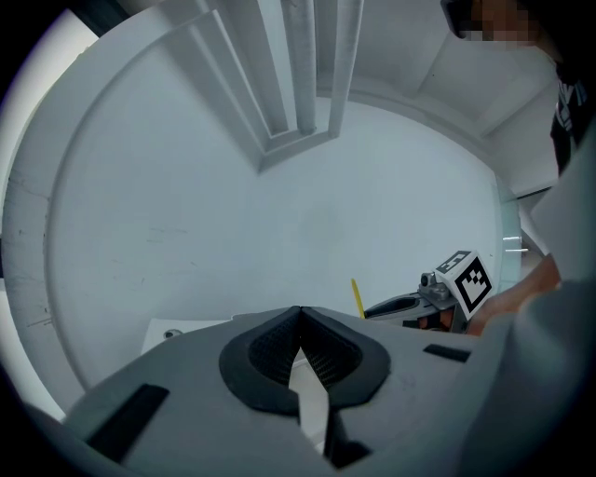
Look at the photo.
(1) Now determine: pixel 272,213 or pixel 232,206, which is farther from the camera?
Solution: pixel 272,213
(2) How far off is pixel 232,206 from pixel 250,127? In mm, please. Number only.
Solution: 510
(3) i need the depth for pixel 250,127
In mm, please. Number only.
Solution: 708
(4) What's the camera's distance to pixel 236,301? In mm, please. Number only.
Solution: 834
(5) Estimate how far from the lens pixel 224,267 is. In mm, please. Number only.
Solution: 767
